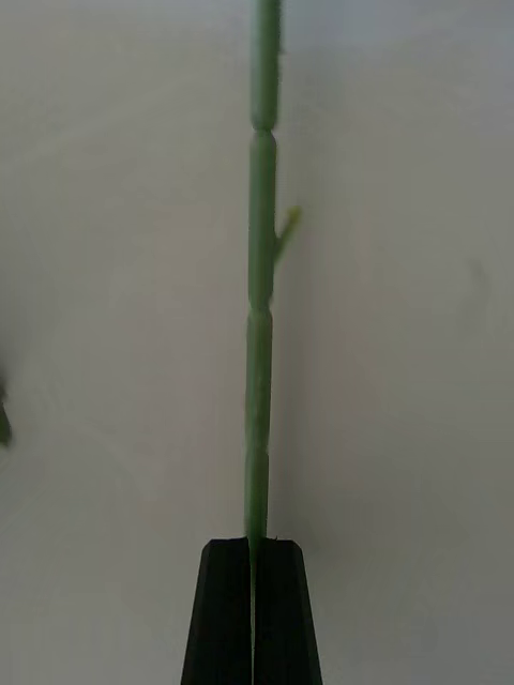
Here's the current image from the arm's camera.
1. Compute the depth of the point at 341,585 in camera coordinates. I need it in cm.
11.6 centimeters
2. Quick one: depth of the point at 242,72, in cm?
9.1 centimeters
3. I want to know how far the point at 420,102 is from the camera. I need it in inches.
3.4 inches
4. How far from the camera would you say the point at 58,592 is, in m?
0.135 meters
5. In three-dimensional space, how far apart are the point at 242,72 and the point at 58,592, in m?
0.160 meters
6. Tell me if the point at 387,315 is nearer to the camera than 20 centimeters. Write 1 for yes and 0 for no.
1
